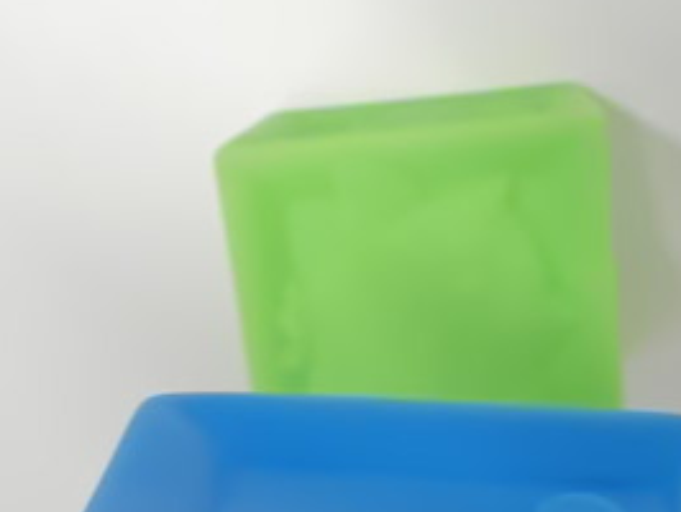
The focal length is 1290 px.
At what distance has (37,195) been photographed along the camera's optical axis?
9.58 inches

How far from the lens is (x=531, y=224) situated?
0.19 meters

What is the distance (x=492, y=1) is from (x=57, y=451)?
117 mm

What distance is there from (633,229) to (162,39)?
3.54 inches

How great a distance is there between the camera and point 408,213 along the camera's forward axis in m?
0.19

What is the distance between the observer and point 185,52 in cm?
23.6

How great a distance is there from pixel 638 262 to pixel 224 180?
0.09 metres

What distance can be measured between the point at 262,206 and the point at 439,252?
0.03 meters

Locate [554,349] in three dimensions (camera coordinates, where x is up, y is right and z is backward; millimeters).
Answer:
(-14, 32, -190)

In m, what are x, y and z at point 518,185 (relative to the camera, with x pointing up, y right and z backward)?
(0.010, 0.025, -0.185)

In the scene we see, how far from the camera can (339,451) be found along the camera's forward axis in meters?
0.10

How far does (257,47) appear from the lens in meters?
0.23

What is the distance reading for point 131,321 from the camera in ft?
0.81

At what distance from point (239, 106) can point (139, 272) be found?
36 millimetres

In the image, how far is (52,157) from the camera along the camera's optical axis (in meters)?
0.24

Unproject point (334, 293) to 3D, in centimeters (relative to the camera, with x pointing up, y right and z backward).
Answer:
(-0.5, -0.1, -19.2)

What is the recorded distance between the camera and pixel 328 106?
0.772 feet

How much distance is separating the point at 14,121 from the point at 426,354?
0.09m
